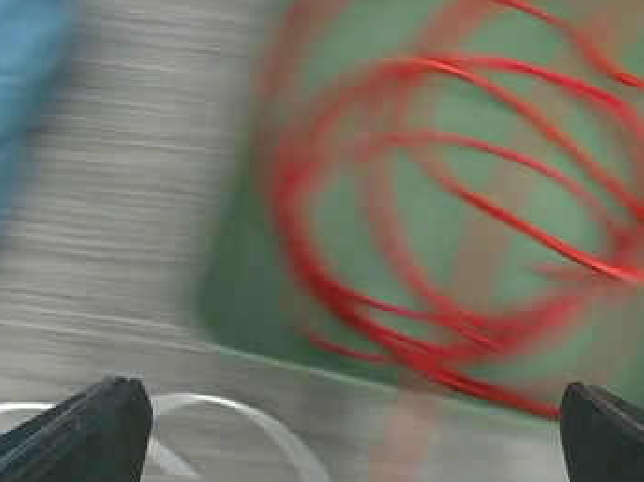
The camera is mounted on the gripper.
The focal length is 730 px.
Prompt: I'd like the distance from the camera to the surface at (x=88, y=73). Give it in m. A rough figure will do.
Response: 0.28 metres.

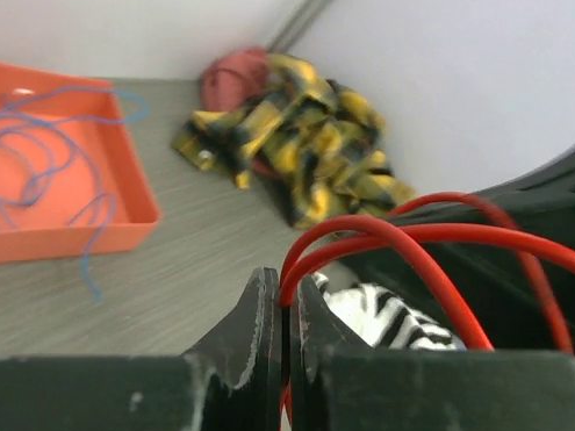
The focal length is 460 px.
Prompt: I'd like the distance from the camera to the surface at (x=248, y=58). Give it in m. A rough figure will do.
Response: 0.77 metres.

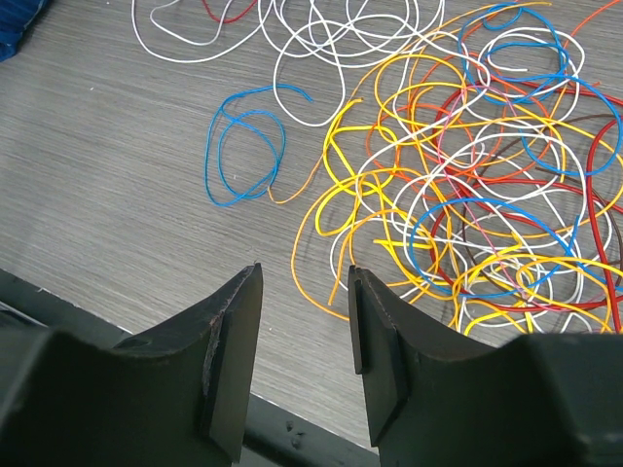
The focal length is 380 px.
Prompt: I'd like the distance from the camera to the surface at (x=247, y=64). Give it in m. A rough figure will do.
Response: 0.37 metres.

